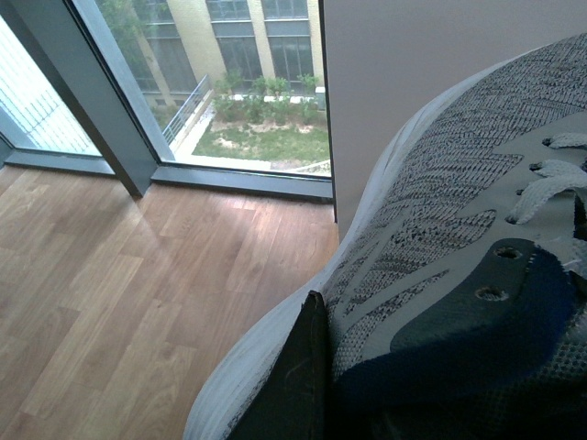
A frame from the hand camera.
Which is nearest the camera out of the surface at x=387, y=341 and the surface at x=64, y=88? surface at x=387, y=341
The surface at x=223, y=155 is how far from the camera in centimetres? 136.4
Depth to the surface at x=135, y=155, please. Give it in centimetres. 134.4
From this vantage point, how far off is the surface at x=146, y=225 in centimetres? 129.7
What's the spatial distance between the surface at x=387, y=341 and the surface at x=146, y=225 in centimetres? 134.2
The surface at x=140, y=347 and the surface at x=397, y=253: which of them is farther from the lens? surface at x=140, y=347
